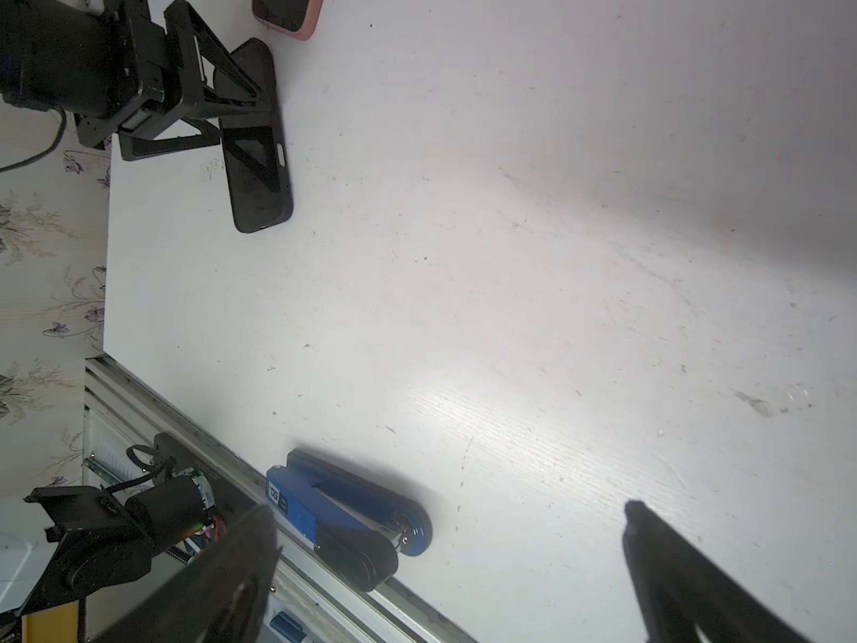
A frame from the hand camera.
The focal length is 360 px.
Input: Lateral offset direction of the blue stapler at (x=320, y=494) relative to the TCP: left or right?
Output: left
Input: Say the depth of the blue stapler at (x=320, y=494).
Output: about 30 cm
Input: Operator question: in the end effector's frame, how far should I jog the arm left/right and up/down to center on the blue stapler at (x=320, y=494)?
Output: left 10 cm; down 17 cm
